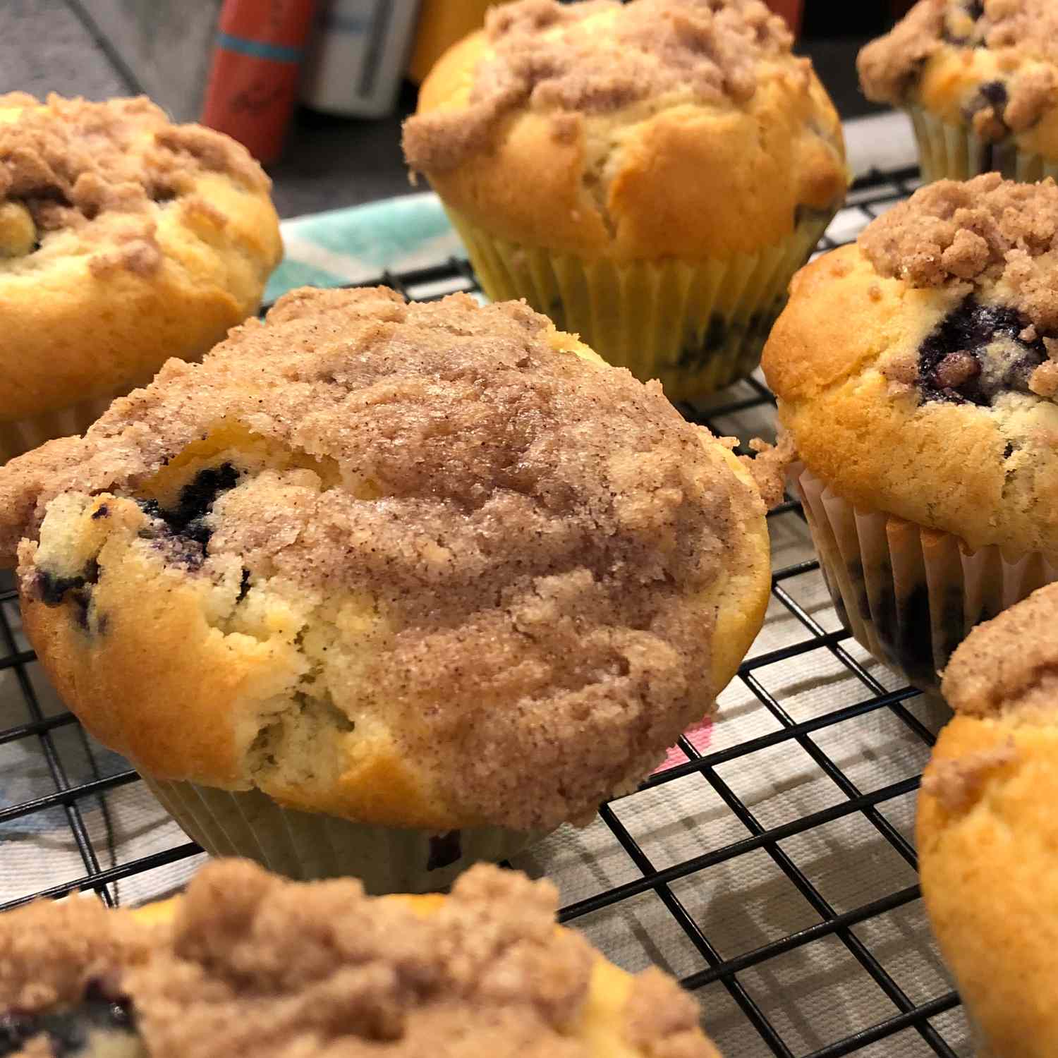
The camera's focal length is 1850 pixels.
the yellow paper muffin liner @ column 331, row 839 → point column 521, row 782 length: 30mm
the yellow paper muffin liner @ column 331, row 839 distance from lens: 223mm
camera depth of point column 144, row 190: 288mm
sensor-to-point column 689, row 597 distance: 222mm
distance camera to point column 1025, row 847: 192mm
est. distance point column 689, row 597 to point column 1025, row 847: 50mm
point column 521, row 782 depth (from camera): 206mm
